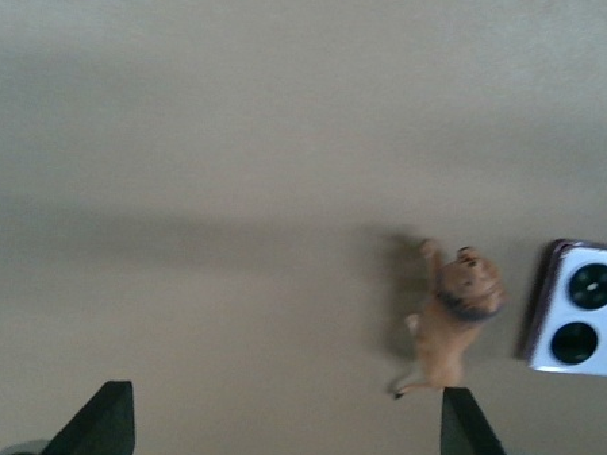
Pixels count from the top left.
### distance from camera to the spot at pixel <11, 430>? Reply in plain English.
About 365 mm from the camera.

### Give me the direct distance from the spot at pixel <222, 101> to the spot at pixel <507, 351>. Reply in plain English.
About 241 mm, straight-line.

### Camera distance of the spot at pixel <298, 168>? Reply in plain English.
Roughly 304 mm.

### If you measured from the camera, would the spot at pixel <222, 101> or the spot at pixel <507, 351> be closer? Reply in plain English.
It's the spot at pixel <222, 101>.

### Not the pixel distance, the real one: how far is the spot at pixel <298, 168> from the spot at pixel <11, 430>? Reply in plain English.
About 269 mm apart.

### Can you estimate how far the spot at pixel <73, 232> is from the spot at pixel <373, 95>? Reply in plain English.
About 195 mm.

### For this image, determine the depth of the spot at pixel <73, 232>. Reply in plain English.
The spot at pixel <73, 232> sits about 319 mm away.

